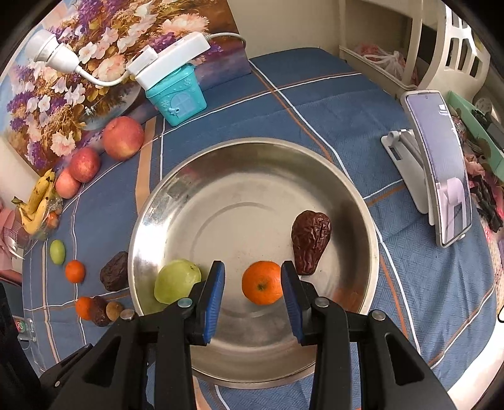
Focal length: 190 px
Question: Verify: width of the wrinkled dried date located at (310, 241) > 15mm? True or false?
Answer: true

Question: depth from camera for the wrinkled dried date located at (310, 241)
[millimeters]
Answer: I'd say 145mm.

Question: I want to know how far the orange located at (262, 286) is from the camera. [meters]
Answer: About 0.14m from the camera.

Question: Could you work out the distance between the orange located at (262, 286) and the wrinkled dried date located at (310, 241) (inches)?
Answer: About 2in.

